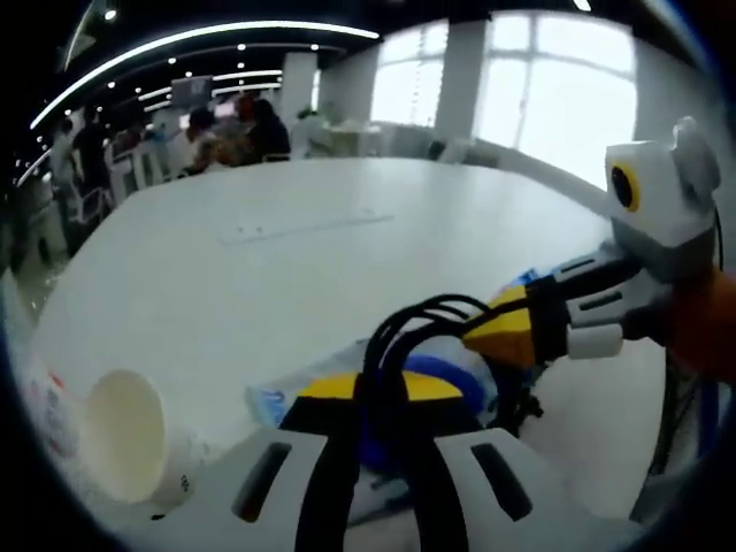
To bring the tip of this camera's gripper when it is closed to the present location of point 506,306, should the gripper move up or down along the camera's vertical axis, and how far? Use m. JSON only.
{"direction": "up", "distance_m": 0.028}

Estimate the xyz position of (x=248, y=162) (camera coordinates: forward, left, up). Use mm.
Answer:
(2065, 1314, 1092)

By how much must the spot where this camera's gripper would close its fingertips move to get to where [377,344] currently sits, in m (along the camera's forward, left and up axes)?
(0.007, -0.002, 0.009)

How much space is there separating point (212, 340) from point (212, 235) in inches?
8.90

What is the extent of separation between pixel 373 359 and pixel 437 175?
2.846 ft

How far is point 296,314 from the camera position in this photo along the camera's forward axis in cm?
22.3

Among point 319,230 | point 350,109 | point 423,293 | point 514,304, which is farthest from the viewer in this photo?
point 350,109

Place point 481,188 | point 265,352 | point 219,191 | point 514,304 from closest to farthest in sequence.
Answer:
point 514,304
point 265,352
point 219,191
point 481,188

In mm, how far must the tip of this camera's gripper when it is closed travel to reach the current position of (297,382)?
68

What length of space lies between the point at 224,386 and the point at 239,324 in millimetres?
68

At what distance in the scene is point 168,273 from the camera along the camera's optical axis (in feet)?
0.781

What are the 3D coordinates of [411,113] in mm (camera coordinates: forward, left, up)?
(3041, -488, 2304)

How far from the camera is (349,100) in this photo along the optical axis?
4221 mm

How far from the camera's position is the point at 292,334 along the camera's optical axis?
203 millimetres

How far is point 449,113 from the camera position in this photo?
245.1 cm

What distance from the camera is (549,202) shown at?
0.894m

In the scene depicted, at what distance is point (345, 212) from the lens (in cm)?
43.8

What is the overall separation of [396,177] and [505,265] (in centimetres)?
48.6

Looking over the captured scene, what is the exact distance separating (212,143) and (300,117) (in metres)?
1.450

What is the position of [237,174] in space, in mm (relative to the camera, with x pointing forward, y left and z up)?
(657, 458, 312)

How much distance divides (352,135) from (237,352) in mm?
3197

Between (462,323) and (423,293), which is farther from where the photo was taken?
(423,293)

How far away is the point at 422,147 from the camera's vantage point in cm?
229.6

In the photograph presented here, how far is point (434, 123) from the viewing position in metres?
2.696

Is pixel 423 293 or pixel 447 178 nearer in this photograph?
pixel 423 293

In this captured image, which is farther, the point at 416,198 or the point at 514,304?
the point at 416,198

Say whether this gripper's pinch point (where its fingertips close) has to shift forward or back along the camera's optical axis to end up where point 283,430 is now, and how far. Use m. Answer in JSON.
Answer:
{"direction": "back", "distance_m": 0.066}
